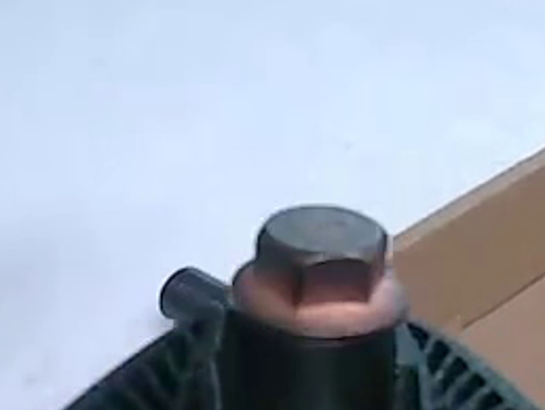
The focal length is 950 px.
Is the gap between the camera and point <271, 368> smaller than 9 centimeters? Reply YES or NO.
NO
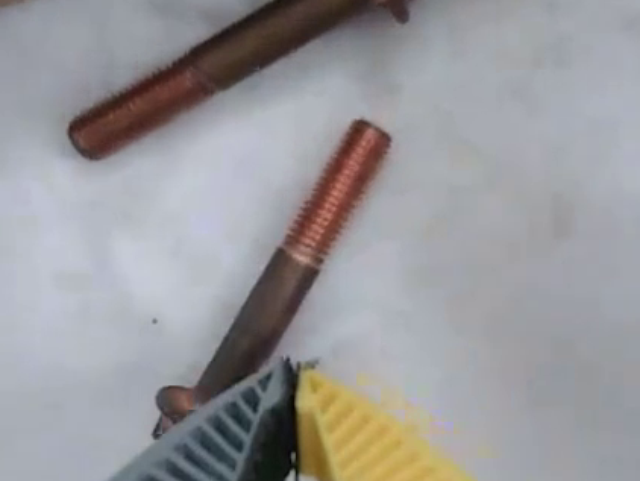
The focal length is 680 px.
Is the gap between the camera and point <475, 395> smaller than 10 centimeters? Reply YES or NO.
NO
